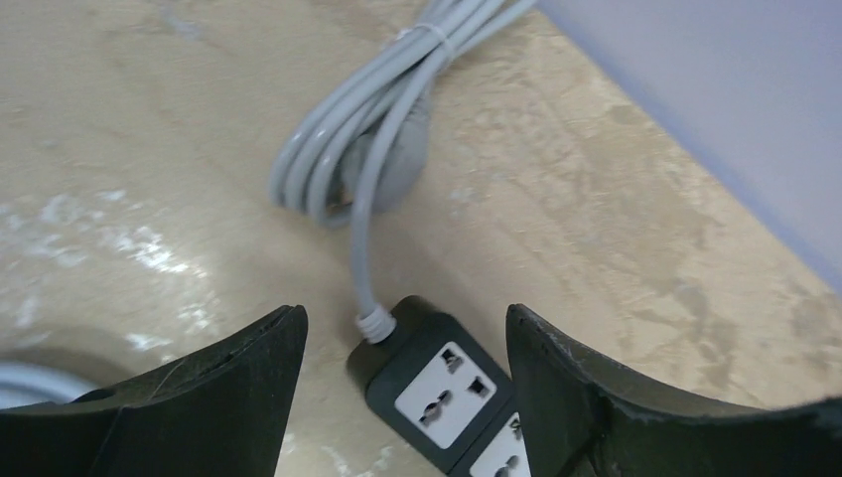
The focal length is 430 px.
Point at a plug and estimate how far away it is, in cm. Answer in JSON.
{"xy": [437, 388], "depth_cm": 17.3}
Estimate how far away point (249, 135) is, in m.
0.194
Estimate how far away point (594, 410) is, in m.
0.073
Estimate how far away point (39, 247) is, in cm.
16.9
